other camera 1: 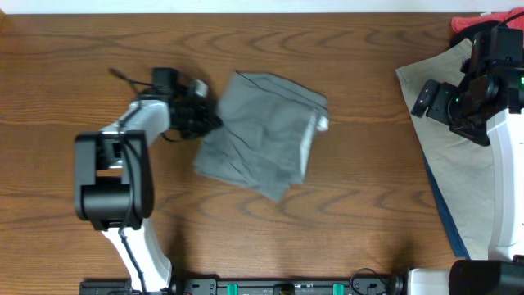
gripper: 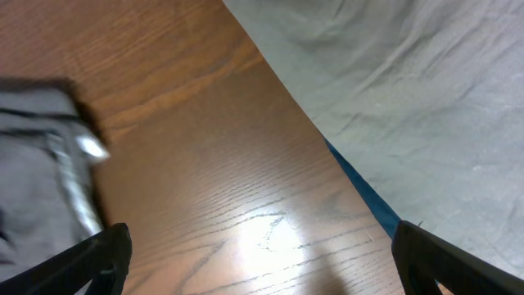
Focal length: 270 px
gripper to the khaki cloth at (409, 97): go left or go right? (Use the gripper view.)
Right
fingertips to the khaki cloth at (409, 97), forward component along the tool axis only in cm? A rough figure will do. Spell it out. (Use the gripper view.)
Twenty-two centimetres
